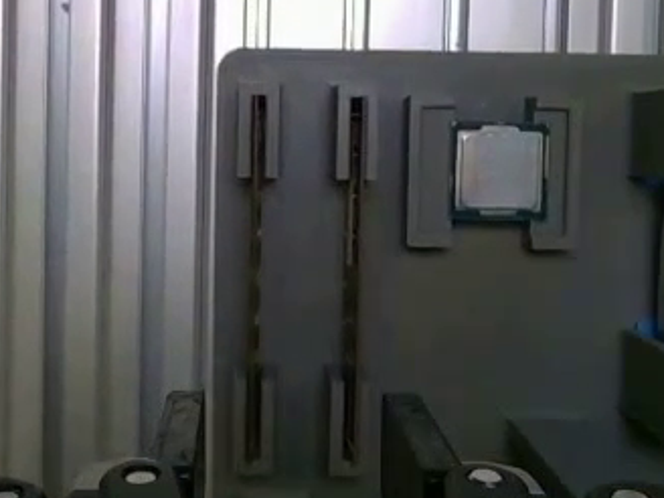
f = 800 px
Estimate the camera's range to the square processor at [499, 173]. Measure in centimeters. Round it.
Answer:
31 centimeters, roughly.
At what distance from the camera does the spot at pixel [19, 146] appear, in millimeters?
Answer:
That's 305 millimeters.
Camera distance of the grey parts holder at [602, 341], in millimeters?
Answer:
It's roughly 330 millimeters from the lens.
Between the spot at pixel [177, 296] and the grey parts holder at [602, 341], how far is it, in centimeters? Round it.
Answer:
Best guess: 17 centimeters.
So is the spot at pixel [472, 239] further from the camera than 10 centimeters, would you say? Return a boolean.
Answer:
true
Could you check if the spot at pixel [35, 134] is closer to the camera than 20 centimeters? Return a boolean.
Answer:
false
